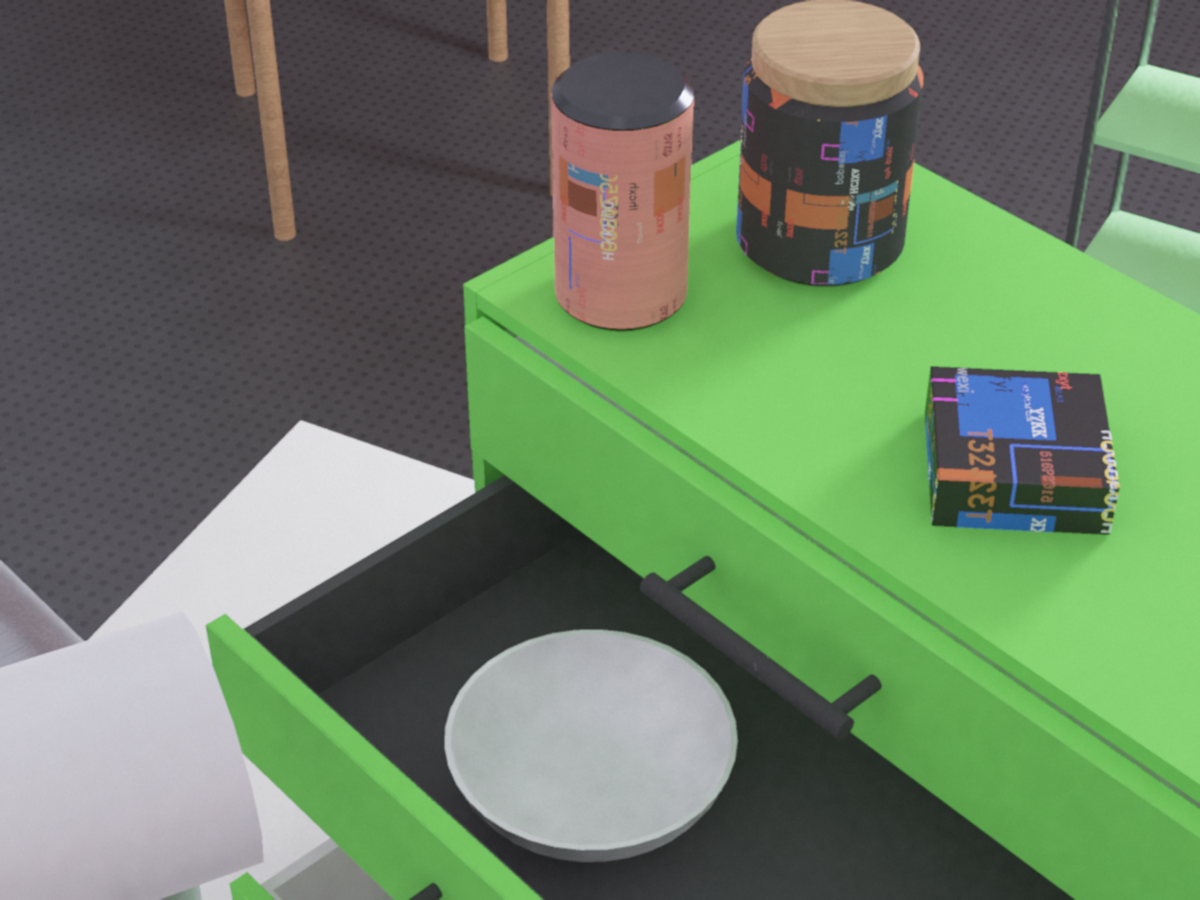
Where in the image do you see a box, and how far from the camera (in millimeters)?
[1019,451], 929 millimeters

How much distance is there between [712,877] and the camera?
3.358 feet

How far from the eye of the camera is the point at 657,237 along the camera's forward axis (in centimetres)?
100.7

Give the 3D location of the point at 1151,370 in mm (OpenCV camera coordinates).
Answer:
(264, -38, 1019)

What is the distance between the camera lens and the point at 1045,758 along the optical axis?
2.851 feet

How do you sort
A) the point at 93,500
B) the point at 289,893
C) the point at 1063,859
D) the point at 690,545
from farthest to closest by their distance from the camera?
the point at 93,500 → the point at 289,893 → the point at 690,545 → the point at 1063,859

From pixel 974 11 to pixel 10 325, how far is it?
5.092ft

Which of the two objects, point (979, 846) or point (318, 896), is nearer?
point (979, 846)

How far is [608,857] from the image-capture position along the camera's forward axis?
991 millimetres

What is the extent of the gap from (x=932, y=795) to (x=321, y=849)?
352 millimetres

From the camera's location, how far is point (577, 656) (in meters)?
1.092

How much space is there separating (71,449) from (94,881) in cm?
187.4

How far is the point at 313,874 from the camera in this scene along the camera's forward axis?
1192 mm

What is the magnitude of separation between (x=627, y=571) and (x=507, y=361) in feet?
0.607

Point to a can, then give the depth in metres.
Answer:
[621, 189], 0.984 metres

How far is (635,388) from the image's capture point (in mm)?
1009

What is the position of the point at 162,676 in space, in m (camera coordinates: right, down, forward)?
(-0.146, 0.076, 0.710)

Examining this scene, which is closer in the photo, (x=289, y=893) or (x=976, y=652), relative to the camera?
(x=976, y=652)

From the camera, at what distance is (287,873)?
46.51 inches
